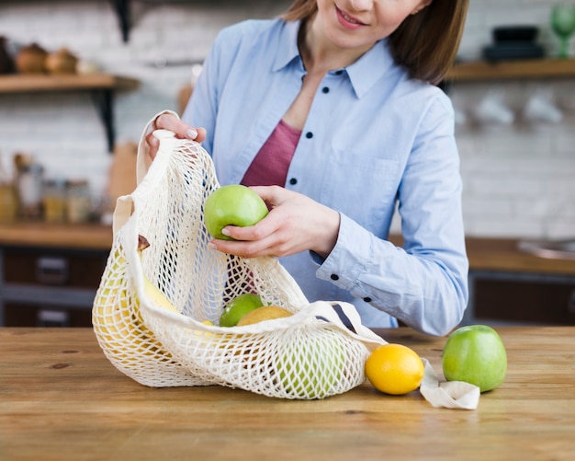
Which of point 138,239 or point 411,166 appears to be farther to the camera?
point 411,166

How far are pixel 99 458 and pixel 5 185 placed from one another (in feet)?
10.0

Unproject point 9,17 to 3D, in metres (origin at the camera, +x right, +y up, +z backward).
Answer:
(-1.49, 1.15, -3.67)

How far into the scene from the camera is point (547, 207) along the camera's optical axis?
9.81ft

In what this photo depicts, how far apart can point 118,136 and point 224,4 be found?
2.87 feet

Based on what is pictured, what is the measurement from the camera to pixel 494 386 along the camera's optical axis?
3.16 feet

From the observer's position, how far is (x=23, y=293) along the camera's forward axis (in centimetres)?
298

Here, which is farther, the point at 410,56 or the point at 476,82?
the point at 476,82

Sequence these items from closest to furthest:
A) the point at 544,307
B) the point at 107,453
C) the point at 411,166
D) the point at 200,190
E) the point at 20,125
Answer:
the point at 107,453 < the point at 200,190 < the point at 411,166 < the point at 544,307 < the point at 20,125

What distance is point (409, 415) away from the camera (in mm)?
874

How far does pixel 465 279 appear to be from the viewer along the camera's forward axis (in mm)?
1314

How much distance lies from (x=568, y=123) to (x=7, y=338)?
2494mm

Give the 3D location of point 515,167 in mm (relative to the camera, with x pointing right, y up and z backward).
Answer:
(1012, 281, -3023)

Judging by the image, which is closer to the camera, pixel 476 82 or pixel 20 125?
pixel 476 82

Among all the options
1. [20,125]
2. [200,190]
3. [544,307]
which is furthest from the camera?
[20,125]

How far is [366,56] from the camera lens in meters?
1.49

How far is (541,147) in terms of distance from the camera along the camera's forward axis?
2986 millimetres

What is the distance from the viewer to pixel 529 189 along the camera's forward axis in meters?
3.01

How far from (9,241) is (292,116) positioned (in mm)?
1892

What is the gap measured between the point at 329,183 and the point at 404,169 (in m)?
0.16

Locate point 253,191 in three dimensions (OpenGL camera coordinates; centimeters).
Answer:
(-5, 6, -104)

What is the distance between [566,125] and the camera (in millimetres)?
2939

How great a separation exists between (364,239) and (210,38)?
8.04 feet
